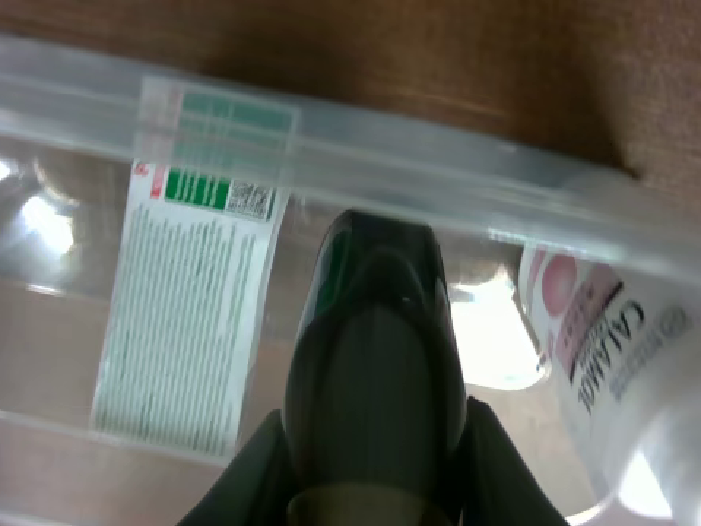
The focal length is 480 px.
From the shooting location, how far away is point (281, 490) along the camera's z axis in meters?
0.072

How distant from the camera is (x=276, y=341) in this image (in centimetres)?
22.8

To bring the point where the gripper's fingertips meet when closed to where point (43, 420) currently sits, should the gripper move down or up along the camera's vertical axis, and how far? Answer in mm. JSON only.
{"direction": "down", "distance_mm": 58}

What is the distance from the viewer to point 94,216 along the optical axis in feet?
0.672

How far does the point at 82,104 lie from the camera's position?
181mm

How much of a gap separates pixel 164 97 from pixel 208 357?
9.9cm

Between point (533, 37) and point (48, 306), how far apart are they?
24.3 centimetres

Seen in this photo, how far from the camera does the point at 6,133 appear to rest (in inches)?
7.47

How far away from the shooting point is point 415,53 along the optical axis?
0.162 m

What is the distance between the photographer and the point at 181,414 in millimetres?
158

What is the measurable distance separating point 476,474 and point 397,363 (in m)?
0.020

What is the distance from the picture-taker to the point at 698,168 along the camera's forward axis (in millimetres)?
172

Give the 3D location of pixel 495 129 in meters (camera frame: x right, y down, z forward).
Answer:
(0.053, -0.048, 0.171)

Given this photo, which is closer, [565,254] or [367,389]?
[367,389]

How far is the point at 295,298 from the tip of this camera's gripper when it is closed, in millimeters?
124

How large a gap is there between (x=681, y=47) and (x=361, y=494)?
17.2 centimetres

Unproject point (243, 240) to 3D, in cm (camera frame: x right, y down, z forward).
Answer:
(-3.4, -0.7, 15.0)

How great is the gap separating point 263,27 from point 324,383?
0.134m

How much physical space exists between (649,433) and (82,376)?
26.0cm

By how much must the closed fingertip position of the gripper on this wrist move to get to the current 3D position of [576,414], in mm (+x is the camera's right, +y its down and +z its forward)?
(66, 9, 41)

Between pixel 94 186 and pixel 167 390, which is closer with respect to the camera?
pixel 167 390

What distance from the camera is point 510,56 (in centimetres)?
15.9

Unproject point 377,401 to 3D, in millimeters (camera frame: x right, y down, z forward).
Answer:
(4, 22, 75)

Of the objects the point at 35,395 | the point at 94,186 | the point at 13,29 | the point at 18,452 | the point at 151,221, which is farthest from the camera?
the point at 18,452

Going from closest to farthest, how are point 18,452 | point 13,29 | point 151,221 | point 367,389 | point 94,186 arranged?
point 367,389
point 151,221
point 13,29
point 94,186
point 18,452

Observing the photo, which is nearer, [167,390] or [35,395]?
[167,390]

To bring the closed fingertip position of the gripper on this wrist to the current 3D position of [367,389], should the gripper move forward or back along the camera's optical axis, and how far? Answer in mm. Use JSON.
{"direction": "back", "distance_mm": 19}
